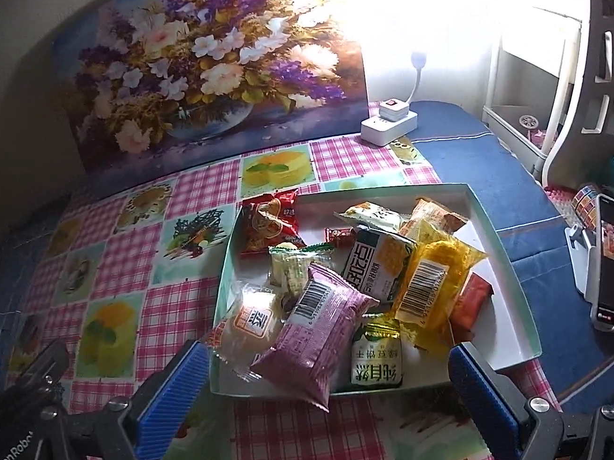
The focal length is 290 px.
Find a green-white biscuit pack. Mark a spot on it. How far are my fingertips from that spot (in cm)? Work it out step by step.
Where the fingertips would meet: at (328, 337), depth ≈ 12.9 cm
Green-white biscuit pack: at (378, 354), depth ≈ 22.0 cm
Ahead = object depth − fingertip depth = 22.0 − 12.9 = 9.1 cm
Right of the fingertips ≈ 4.0 cm
Down from the fingertips ≈ 4.1 cm
Distance = √(ahead² + right² + down²) = √(9.1² + 4.0² + 4.1²) = 10.8 cm
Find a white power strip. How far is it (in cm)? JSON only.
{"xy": [386, 125], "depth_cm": 43.4}
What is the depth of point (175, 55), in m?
0.35
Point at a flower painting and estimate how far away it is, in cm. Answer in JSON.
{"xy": [208, 63], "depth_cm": 37.4}
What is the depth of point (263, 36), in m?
0.36
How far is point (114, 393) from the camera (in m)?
0.23
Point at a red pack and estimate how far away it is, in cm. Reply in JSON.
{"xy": [269, 223], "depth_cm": 30.8}
